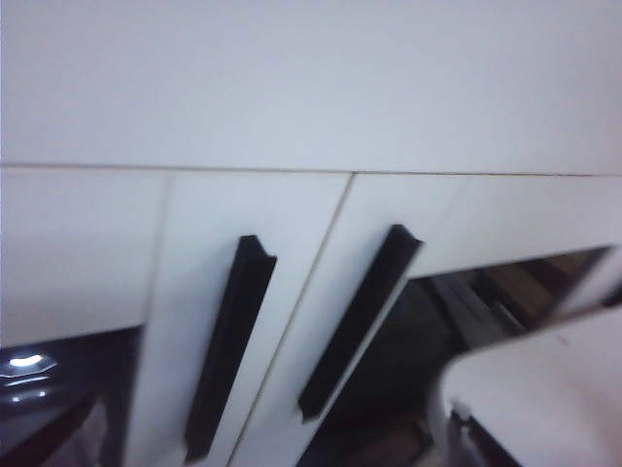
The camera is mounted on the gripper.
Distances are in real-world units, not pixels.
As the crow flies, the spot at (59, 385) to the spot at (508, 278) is 275 mm.
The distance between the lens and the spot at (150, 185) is 128 mm.
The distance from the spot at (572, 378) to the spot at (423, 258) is 139 mm.
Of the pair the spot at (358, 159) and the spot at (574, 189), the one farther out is the spot at (574, 189).
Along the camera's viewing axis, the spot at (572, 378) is 282 mm out.
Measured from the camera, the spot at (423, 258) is 238 mm away.
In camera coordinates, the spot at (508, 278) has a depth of 313 mm.
